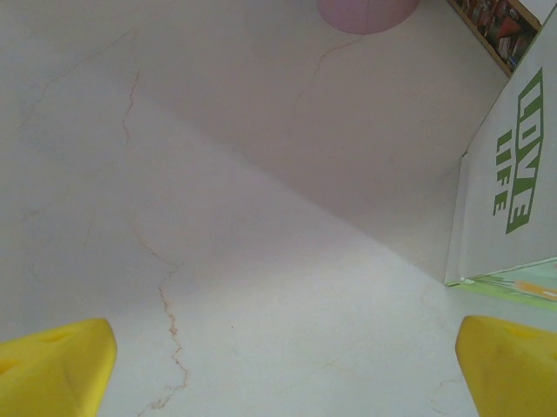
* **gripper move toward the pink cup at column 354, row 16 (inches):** right by 2.7, up by 3.8 and forward by 11.9
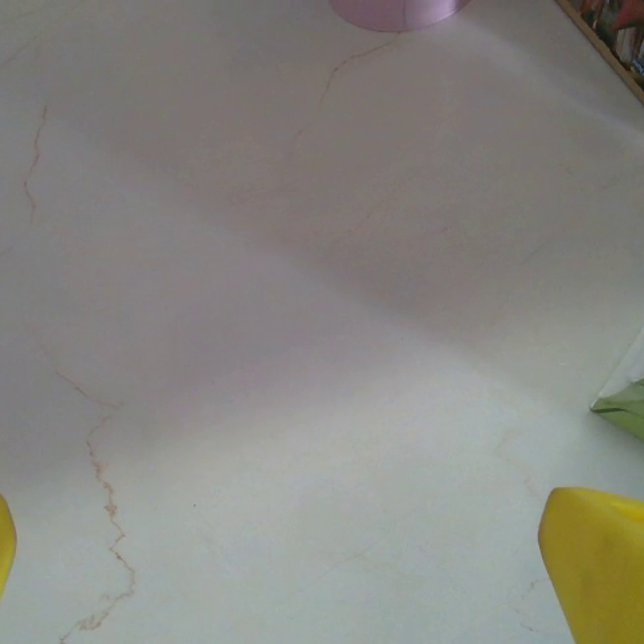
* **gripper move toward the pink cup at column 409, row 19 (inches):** right by 3.3, up by 3.9 and forward by 11.7
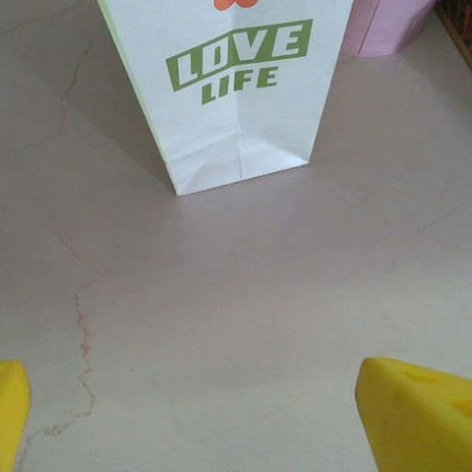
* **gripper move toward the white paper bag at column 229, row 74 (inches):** right by 0.8, up by 2.4 and forward by 6.3
